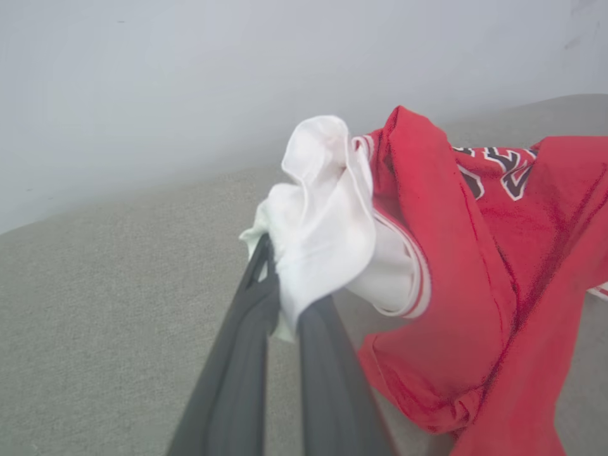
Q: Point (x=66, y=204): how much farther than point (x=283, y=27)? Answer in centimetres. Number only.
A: 11.5
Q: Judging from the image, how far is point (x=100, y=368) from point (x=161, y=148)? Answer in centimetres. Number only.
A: 40.4
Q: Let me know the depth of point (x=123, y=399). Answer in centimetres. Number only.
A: 23.2
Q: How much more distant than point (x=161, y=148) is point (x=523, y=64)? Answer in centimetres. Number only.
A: 8.4
